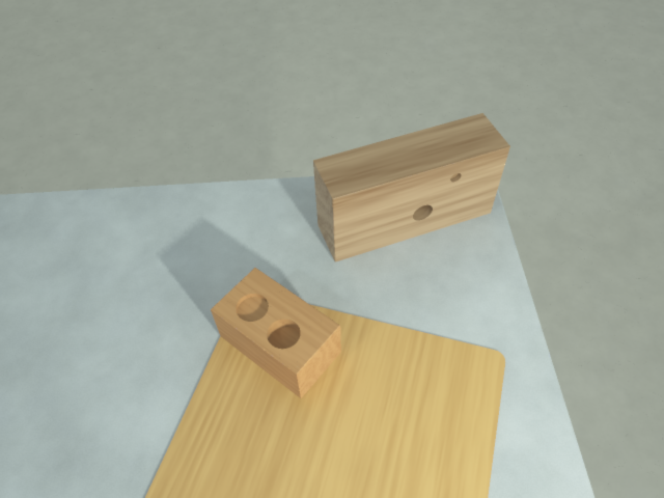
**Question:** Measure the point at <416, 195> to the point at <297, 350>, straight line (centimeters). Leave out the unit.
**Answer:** 15.6

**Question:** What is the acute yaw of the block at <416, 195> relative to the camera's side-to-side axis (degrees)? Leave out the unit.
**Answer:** 20

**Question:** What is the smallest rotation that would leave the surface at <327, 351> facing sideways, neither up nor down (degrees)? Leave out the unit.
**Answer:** 0

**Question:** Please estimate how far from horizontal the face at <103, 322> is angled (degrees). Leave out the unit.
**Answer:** 0

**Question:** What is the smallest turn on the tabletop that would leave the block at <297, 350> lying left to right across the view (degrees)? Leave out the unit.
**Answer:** 39

